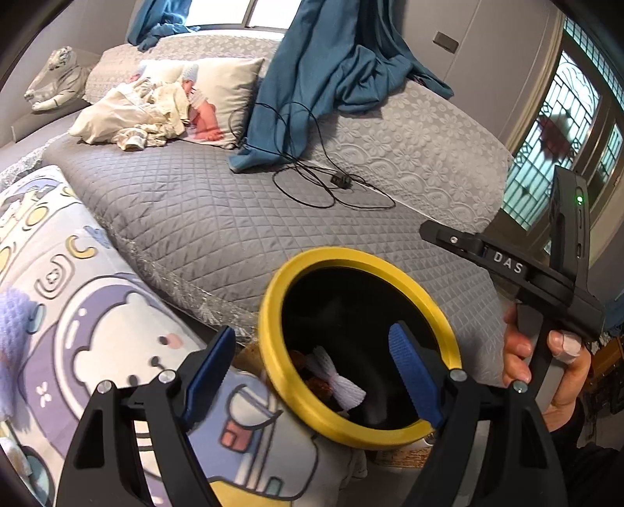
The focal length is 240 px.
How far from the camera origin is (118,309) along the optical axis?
0.513 feet

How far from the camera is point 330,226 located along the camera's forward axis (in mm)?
565

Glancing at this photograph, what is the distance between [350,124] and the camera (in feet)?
2.431

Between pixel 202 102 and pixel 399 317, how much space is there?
90.4 cm

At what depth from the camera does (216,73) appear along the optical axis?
2.012 ft

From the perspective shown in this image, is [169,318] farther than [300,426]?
Yes

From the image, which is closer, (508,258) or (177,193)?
(508,258)

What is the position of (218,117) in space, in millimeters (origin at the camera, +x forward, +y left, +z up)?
(678, 332, 519)

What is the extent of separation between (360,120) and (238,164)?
457 mm

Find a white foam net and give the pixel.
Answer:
(335, 374)

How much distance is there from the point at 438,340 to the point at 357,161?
2.298ft

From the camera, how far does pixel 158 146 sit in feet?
2.010

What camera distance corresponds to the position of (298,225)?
1.707 feet

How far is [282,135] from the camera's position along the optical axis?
74.1 centimetres

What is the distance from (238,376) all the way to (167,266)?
371 millimetres

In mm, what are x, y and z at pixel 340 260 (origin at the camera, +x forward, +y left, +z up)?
(338, -39, 7)

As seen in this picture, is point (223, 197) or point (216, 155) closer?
point (223, 197)

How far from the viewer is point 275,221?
1.653 feet
